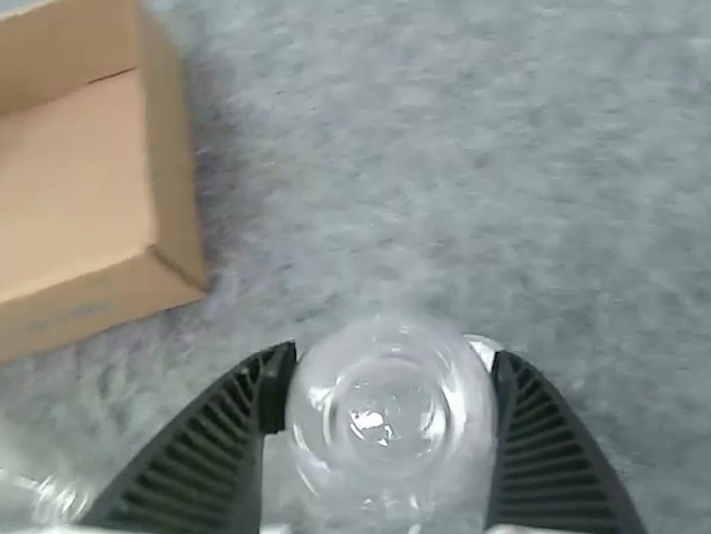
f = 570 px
What depth would a depth sensor at the camera report for the spot at (x=267, y=422)? Report lengths in inches. Roughly is fine. Return JSON.
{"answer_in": 5}
What is the true 3D distance from the spot at (x=386, y=474) to the spot at (x=596, y=224)? Report lengths in inches. Roughly is fine. Return JSON.
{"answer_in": 7}
Is the spot at (x=590, y=229) nearer to the camera than the spot at (x=106, y=162), or the other way round? Return JSON.
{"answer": "spot at (x=590, y=229)"}
Estimate the camera's range to the spot at (x=386, y=474). Report lengths in inches. Roughly is fine. Return JSON.
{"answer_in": 5}
Find the distance between the spot at (x=596, y=224) and the camera. Report lengths in inches. Roughly is fine. Return JSON.
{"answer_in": 10}
Could you estimate how far the spot at (x=540, y=398) is from the camera? Report lengths in inches. Roughly is fine. Return JSON.
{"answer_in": 4}
Let me know the depth of the spot at (x=357, y=3). Report lengths in inches. Roughly is fine. Return JSON.
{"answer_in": 13}
Distance, the spot at (x=267, y=422) to the spot at (x=540, y=398)? Report lengths in inches. Roughly is fine. Return JSON.
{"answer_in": 2}
